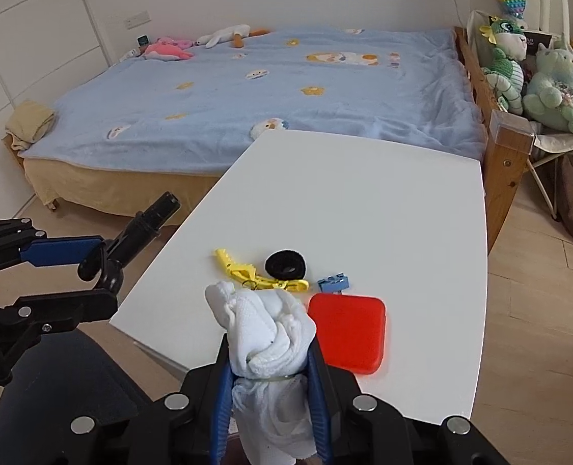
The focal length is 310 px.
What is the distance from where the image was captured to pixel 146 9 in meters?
1.53

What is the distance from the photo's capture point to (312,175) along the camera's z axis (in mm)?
401

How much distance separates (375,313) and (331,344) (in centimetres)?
4.3

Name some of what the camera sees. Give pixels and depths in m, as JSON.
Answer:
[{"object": "white crumpled cloth", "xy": [268, 329], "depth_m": 0.100}]

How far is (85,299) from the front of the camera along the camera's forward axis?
128mm

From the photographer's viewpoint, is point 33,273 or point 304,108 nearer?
point 304,108

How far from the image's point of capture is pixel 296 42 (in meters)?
1.27

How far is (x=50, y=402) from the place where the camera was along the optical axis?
20.8 cm

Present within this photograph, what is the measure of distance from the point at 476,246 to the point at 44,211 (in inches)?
78.46

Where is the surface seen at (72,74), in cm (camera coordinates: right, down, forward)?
(-150.2, -120.7, 166.2)

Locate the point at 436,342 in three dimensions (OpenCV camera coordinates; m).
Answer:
(0.125, 0.087, 0.226)

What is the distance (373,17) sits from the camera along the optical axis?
1181 mm

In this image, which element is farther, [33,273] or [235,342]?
[33,273]

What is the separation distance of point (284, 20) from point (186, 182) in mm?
1212

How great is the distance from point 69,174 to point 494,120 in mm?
1255

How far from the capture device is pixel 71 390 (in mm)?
234

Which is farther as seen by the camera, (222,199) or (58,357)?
(222,199)

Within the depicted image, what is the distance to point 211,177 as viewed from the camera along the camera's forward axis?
26.23 inches
